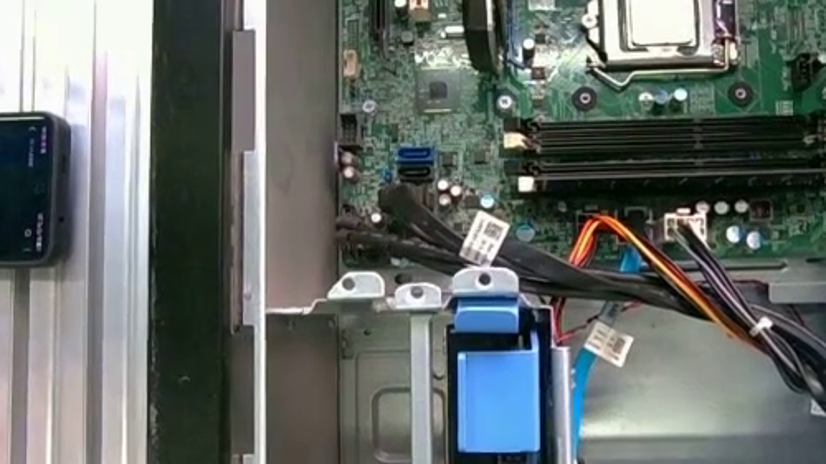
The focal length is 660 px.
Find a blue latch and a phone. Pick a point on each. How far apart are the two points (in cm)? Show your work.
Blue latch: pixel (498, 390), depth ≈ 17.1 cm
Phone: pixel (12, 187), depth ≈ 33.1 cm
Difference across the image ≈ 25.9 cm
Depth difference = 33.1 - 17.1 = 16.0 cm
Straight-line distance = sqrt(difference across the image^2 + depth difference^2) = sqrt(25.9^2 + 16.0^2) = 30.4 cm
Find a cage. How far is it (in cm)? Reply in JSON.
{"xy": [387, 426], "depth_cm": 32.7}
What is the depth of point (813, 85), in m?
0.315
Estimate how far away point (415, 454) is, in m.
0.172
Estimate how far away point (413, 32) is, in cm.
32.4
